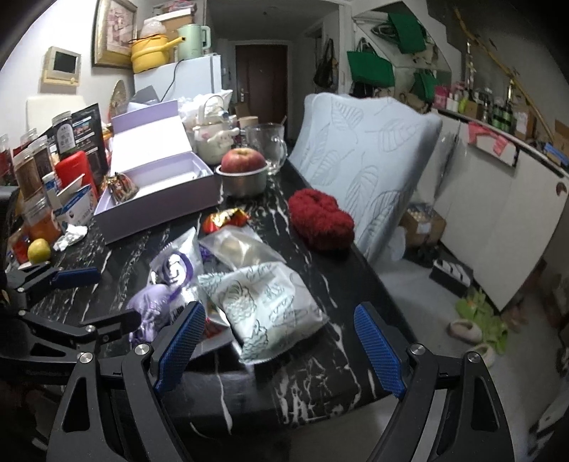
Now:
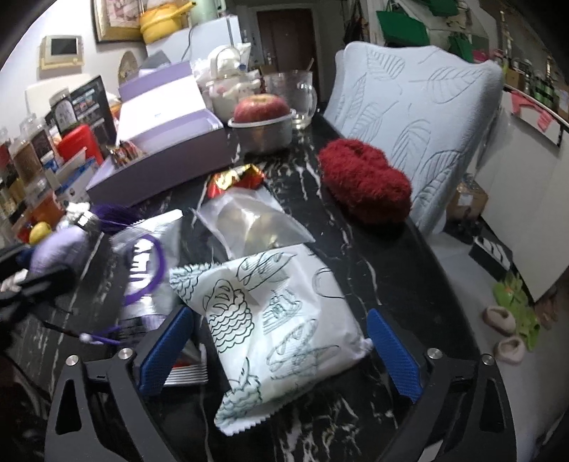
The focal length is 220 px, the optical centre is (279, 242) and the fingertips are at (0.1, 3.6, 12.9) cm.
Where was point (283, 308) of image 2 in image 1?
[273, 293]
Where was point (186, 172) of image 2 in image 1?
[181, 210]
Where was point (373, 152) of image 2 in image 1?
[327, 199]
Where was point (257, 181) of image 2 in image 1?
[243, 221]
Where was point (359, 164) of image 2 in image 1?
[316, 209]
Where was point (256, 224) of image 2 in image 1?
[249, 251]
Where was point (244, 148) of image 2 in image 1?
[227, 192]
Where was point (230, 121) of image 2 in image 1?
[218, 168]
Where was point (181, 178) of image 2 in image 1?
[176, 215]
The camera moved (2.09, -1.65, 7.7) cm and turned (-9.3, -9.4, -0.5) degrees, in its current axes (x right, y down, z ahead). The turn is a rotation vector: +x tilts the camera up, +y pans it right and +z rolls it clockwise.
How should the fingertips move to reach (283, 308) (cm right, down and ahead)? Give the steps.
Same point in image 1: (273, 293)
Lens distortion: small
With the camera's turn undone = (273, 293) rotated by (9.3, 9.4, 0.5) degrees = (309, 257)
Shift in y = 257 - 308 = -51 px
Pixels from centre = 257 - 242 = 15 px
Depth = (focal length * move down - pixels from centre * move ahead) / shift = (220 * (-1.65) - 15 * 7.7) / (-51) = (-363 - 115.5) / (-51) = -478.5 / (-51) = 9.4 cm
Right of the camera = (x - centre x) * depth / focal length = (283 - 279) * 9.4 / 220 = 0.2 cm
Down from the camera = (y - centre y) * depth / focal length = (308 - 242) * 9.4 / 220 = 2.8 cm
From the fingertips = (right, down, depth) - fingertips = (0.2, 2.8, 9.4) - (0.1, 3.6, 12.9) = (0.1, -0.8, -3.5) cm
Is that point where the fingertips would close? maybe
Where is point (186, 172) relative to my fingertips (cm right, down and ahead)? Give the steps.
Same point in image 1: (181, 210)
Lens distortion: large, but it mostly cancels out here
With the camera's turn undone = (181, 210) rotated by (9.3, 9.4, 0.5) degrees = (219, 175)
Shift in x = 219 - 186 = 33 px
Pixels from centre = 219 - 279 = -60 px
Depth = (focal length * move right - pixels from centre * move ahead) / shift = (220 * 2.09 - (-60) * 7.7) / 33 = (459.8 - (-462)) / 33 = 921.8 / 33 = 27.9 cm
Right of the camera ≈ -13.1 cm
Down from the camera ≈ -9.8 cm
From the fingertips = (right, down, depth) - fingertips = (-13.1, -9.8, 27.9) - (0.1, 3.6, 12.9) = (-13.2, -13.4, 15.0) cm
Is that point where the fingertips would close? no
